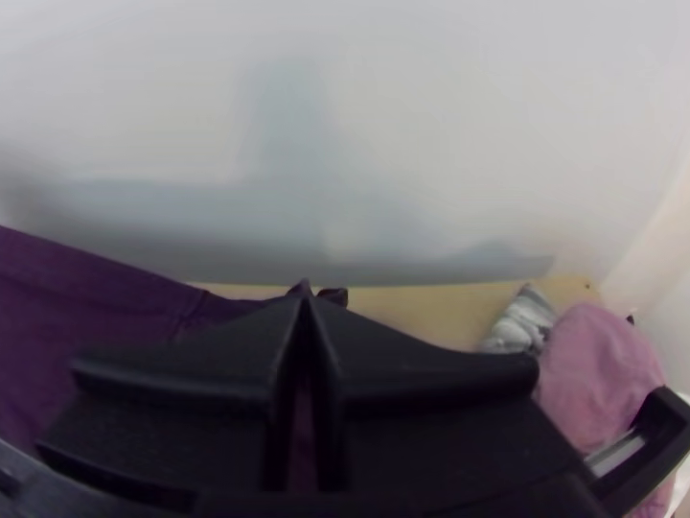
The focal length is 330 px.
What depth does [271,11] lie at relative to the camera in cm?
17.3

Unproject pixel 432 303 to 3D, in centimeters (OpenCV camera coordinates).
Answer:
(8.9, 4.6, 32.6)

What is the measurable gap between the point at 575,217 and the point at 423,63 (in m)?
0.34

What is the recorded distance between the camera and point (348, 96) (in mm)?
233

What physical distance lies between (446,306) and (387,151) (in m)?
0.17

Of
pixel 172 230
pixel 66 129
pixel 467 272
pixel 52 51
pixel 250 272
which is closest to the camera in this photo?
pixel 52 51

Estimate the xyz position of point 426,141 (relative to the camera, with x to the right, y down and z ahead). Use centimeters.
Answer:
(7.5, -10.2, 27.4)

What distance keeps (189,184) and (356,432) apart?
0.28m

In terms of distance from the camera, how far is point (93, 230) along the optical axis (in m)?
0.29

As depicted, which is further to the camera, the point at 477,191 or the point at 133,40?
the point at 477,191

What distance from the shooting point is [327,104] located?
23.5cm

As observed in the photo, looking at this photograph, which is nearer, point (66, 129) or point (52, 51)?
point (52, 51)

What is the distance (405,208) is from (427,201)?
2.4cm

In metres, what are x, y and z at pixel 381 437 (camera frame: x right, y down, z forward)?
(0.005, 0.023, 0.038)

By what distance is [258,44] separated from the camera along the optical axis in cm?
19.0

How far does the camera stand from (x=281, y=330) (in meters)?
0.07

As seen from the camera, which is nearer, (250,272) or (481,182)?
(481,182)

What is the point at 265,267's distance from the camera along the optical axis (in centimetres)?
36.0

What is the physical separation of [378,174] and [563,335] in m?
0.21

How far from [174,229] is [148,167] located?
7.7 centimetres

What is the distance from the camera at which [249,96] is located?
0.721 ft

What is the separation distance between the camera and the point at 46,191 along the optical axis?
23.7 centimetres

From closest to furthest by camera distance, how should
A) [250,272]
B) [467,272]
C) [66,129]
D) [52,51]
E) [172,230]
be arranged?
1. [52,51]
2. [66,129]
3. [172,230]
4. [250,272]
5. [467,272]
